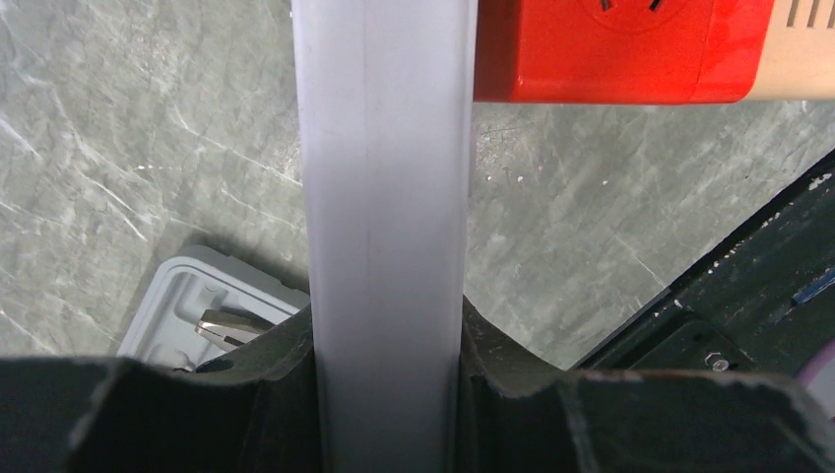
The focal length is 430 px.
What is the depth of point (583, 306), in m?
0.251
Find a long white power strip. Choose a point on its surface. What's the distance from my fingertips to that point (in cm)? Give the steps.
Where the fingertips would meet: pixel (398, 289), depth: about 14.9 cm
Long white power strip: pixel (384, 49), depth: about 6.7 cm
Forward = object depth - fingertip depth = 6.7 - 14.9 = -8.2 cm
Right of the fingertips: about 0.1 cm
Down from the fingertips: about -4.7 cm
Total distance = sqrt(forward^2 + right^2 + down^2) = sqrt((-8.2)^2 + 0.1^2 + (-4.7)^2) = 9.5 cm
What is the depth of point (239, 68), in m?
0.183
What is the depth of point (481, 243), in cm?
22.9
